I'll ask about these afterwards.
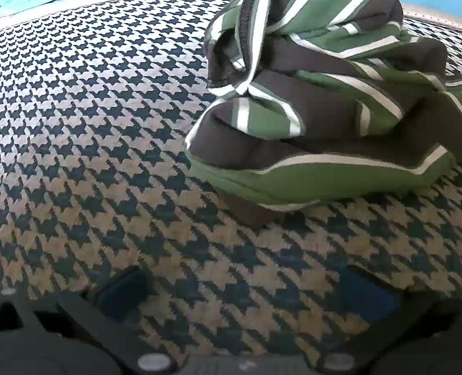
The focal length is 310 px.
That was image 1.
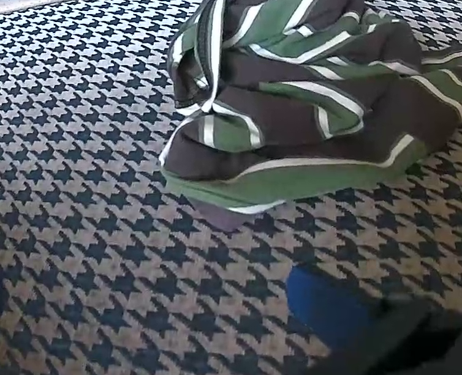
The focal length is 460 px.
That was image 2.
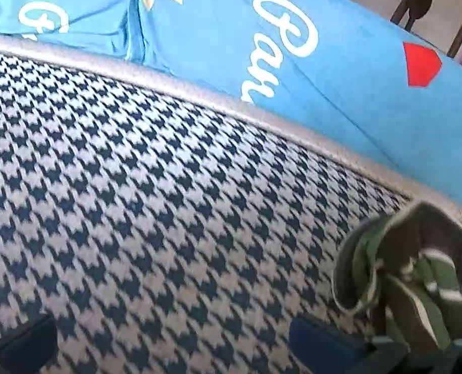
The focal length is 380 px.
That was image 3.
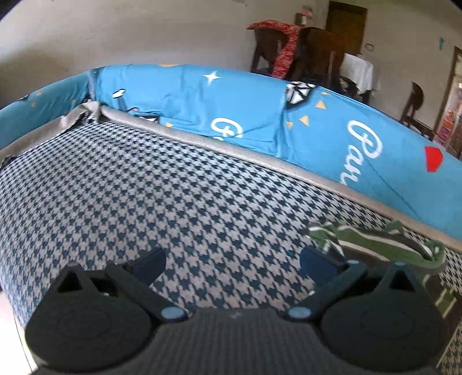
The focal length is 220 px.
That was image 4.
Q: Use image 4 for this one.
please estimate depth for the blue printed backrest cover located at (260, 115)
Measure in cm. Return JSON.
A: {"answer_cm": 43.0}
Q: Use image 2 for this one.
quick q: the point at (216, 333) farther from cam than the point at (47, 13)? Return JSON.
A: {"answer": false}
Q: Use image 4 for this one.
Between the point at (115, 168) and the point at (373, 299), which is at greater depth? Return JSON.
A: {"answer": "point at (115, 168)"}
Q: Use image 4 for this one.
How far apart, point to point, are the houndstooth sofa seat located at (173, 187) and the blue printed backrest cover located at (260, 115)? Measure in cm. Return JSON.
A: {"answer_cm": 23.3}
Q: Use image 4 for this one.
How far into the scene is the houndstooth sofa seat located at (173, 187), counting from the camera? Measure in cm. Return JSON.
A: {"answer_cm": 36.9}
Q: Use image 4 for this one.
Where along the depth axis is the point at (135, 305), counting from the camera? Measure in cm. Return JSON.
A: {"answer_cm": 6.0}
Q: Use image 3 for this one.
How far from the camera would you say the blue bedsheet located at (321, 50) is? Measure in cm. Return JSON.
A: {"answer_cm": 40.8}
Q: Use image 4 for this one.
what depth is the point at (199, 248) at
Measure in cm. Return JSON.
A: {"answer_cm": 28.7}
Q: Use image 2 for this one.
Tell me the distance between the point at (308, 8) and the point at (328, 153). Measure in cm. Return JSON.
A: {"answer_cm": 9.8}
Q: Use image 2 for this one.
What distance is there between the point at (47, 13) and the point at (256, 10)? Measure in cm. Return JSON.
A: {"answer_cm": 33.9}
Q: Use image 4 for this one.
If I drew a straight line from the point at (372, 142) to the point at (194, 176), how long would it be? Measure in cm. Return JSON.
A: {"answer_cm": 35.8}
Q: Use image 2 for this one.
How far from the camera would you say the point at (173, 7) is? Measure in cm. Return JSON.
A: {"answer_cm": 46.6}
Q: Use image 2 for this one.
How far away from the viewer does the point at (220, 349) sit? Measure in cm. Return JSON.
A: {"answer_cm": 21.8}
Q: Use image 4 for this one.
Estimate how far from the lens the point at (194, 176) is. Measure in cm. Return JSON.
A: {"answer_cm": 39.4}
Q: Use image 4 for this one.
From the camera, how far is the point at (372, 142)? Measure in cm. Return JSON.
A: {"answer_cm": 35.5}
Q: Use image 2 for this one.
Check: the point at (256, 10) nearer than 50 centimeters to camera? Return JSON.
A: {"answer": true}
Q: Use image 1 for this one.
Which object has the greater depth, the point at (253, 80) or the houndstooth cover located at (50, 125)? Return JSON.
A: {"answer": "houndstooth cover located at (50, 125)"}
